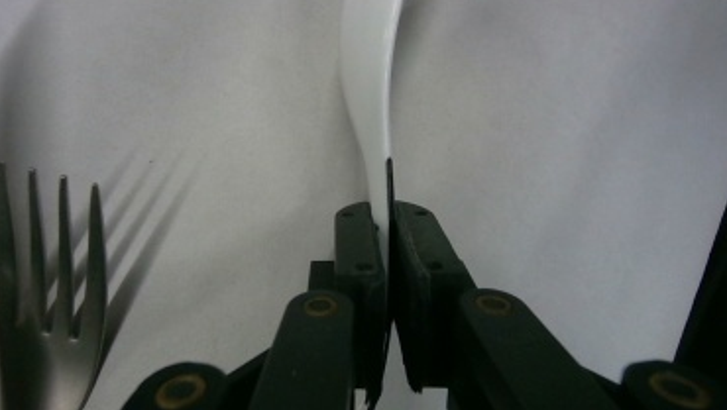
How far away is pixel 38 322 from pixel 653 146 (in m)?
0.178

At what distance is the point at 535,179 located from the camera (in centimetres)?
12.7

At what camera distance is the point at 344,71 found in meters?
0.115

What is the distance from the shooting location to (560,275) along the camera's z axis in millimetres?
126

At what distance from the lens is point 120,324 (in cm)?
9.8

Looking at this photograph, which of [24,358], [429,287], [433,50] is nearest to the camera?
[429,287]

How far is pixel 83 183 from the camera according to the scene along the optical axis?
0.100m

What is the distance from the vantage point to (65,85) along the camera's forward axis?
0.101 meters

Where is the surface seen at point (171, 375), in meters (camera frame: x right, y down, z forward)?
(-0.026, 0.023, 0.056)

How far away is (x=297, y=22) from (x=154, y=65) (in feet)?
0.130

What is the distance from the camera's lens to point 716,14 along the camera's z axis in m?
0.150

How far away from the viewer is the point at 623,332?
0.128m

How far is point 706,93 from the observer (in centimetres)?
14.5

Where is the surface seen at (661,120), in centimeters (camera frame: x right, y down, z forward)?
(9.5, -2.7, 14.0)

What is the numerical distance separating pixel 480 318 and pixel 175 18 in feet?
0.341

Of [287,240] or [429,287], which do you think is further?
[287,240]

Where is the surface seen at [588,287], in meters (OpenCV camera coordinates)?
(0.066, 0.024, 0.127)

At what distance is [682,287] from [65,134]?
0.179m

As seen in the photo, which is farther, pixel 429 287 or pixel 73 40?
pixel 73 40

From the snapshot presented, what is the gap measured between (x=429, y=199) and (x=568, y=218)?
44 mm

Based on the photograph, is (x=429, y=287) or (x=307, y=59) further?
(x=307, y=59)

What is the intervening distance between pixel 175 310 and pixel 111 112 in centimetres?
5.2

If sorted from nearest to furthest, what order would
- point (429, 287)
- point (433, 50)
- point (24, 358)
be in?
point (429, 287) < point (24, 358) < point (433, 50)
